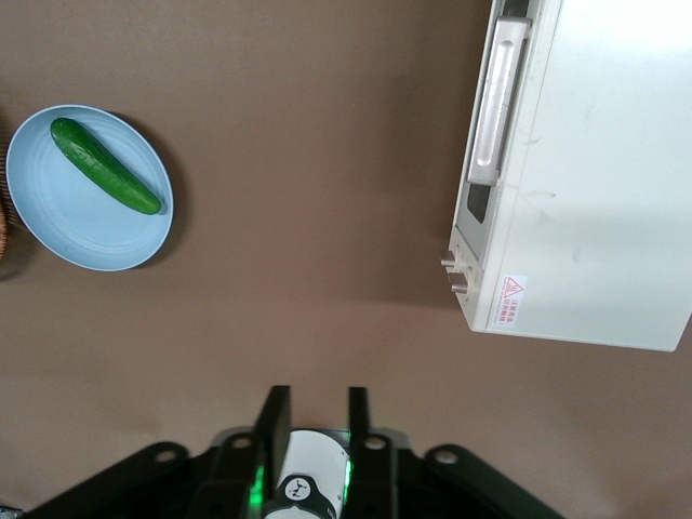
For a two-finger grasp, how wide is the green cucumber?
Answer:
Approximately 4.0 centimetres.
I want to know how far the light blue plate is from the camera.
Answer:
Approximately 59.2 centimetres.
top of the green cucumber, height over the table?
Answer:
Approximately 4.1 centimetres.
